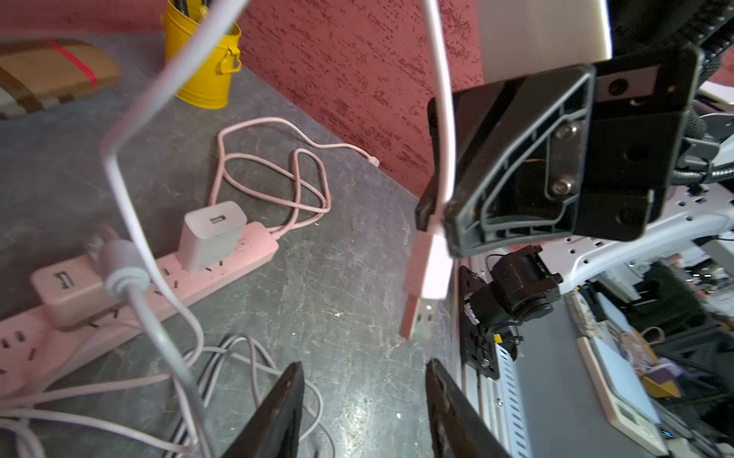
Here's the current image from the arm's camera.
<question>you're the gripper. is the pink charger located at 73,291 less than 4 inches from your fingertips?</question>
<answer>nope</answer>
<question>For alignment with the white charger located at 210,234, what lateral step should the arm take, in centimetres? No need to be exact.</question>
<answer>left 13 centimetres</answer>
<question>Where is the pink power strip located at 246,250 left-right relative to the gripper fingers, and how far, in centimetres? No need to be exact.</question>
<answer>left 13 centimetres</answer>
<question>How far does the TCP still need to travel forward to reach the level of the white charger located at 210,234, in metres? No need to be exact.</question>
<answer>0.13 metres</answer>
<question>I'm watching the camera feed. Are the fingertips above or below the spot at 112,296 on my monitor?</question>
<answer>below</answer>
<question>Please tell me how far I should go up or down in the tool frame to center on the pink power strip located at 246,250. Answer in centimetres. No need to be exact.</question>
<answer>down 6 centimetres</answer>
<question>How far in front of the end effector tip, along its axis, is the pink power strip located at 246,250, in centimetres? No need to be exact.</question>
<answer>18 centimetres</answer>
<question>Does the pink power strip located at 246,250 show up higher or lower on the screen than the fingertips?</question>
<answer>higher</answer>
